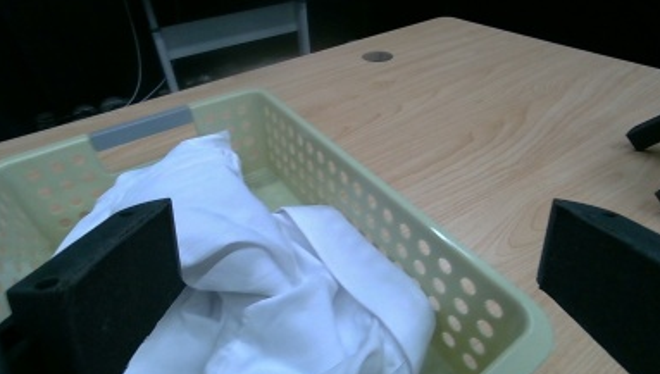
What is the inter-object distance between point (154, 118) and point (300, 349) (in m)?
0.223

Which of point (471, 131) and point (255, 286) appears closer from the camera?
point (255, 286)

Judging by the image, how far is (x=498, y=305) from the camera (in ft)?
0.544

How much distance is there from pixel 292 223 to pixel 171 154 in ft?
0.351

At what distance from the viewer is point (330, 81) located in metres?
0.539

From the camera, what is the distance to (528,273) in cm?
26.7

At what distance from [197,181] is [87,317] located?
167mm

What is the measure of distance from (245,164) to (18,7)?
5.902 feet

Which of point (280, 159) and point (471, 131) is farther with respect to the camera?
point (471, 131)

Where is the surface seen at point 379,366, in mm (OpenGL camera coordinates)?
(22, -81, -168)

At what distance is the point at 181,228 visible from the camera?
0.184m

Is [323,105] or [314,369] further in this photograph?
[323,105]

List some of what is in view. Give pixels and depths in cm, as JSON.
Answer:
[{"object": "pale green perforated basket", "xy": [361, 174], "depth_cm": 23.1}, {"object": "crumpled white cloth", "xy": [257, 278], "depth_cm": 18.5}]

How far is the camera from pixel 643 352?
6.8 cm

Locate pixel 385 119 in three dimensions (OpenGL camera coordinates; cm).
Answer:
(6.5, 8.0, -44.7)

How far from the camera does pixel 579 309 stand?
0.080m

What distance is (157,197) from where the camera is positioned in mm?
219

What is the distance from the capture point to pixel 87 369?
0.194ft
